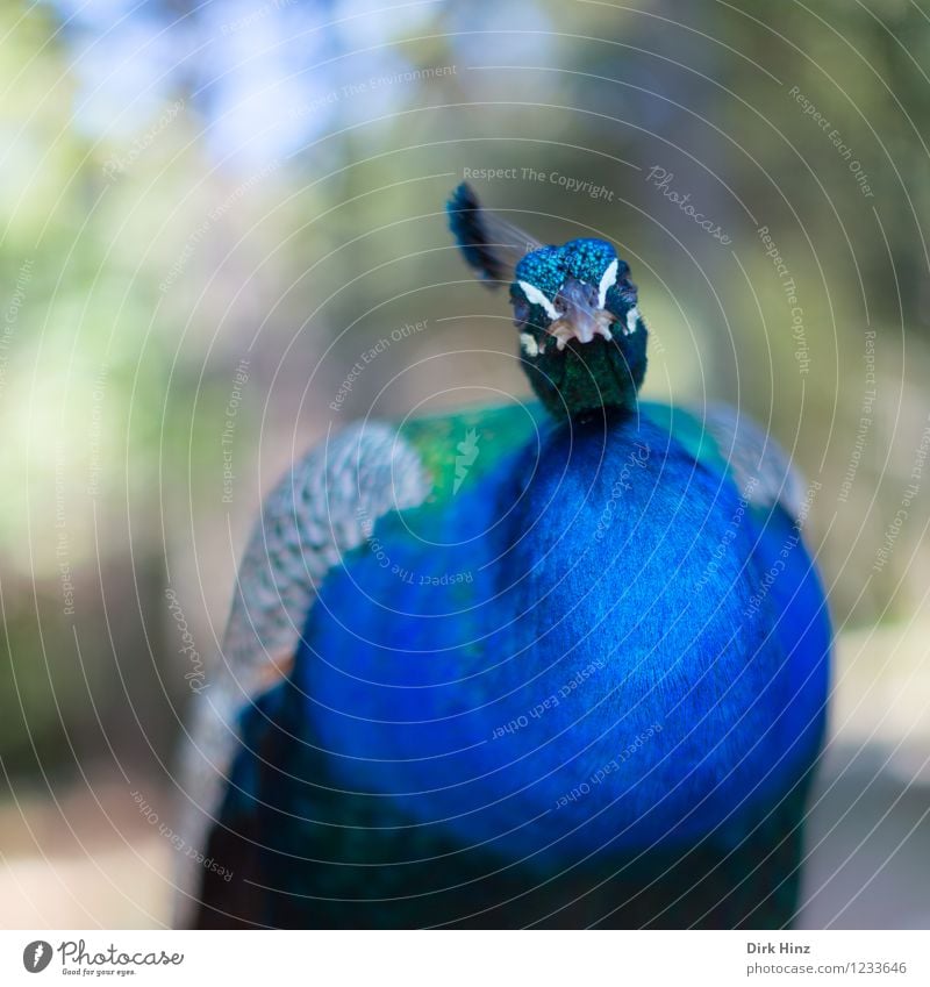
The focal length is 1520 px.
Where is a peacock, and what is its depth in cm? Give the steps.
Location: (521, 649)
Edges: (300, 922), (713, 410)
Apparent size = √((713 − 300)² + (922 − 410)²) = 658 px
Physical size ≈ 29.0 cm
Depth = focal length × physical size ÷ apparent size = 1520 × 29.0 ÷ 658 = 67.0 cm
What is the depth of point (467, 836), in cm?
65.9
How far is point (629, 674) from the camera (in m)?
0.641
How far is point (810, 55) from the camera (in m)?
0.918
